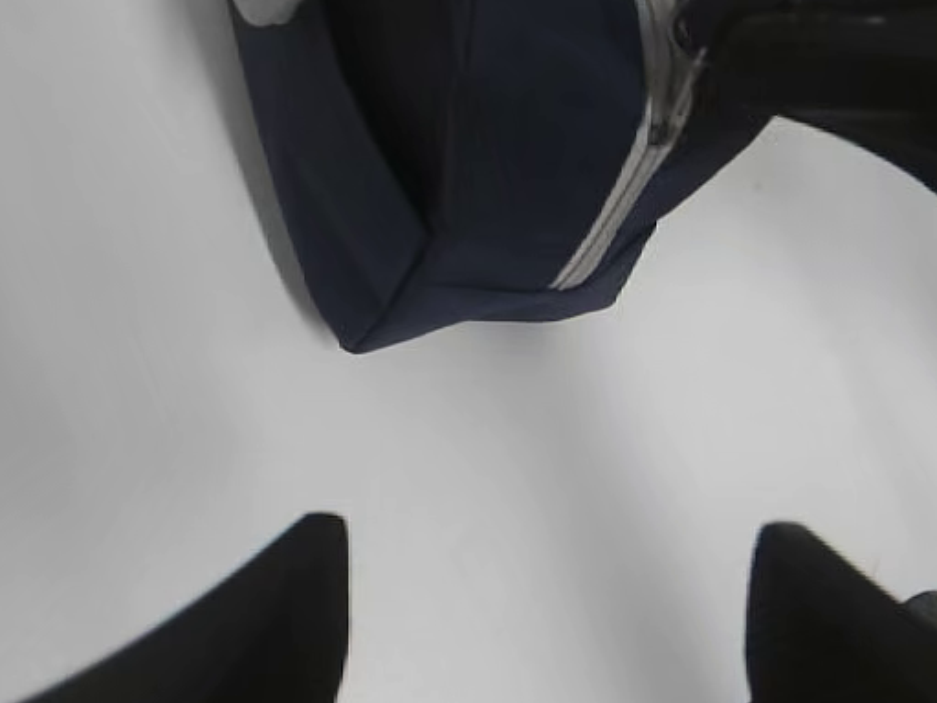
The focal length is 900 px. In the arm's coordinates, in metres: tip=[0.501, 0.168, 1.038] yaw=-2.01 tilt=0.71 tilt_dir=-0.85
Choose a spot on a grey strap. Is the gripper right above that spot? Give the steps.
Grey strap: pixel (268, 4)
Going straight down, the gripper lands at: (326, 626)
Offset right in the image ≈ -0.048 m
Offset up in the image ≈ 0.217 m
Image right, in the arm's axes = (cos(yaw), sin(yaw)) = (cos(-2.01), sin(-2.01)) = (-0.425, -0.905)
Image up, in the arm's axes = (-sin(yaw), cos(yaw)) = (0.905, -0.425)
Move = offset right × image right + offset up × image up = -0.048 × (-0.425, -0.905) + 0.217 × (0.905, -0.425) = (0.217, -0.049) m
Target = tip + move = (0.501, 0.168) + (0.217, -0.049) = (0.718, 0.119) m
Distance to move = √(0.217² + (-0.049)²) = 0.222 m
Lined up (within 0.02 m)? 0.222 ≥ 0.02, so no
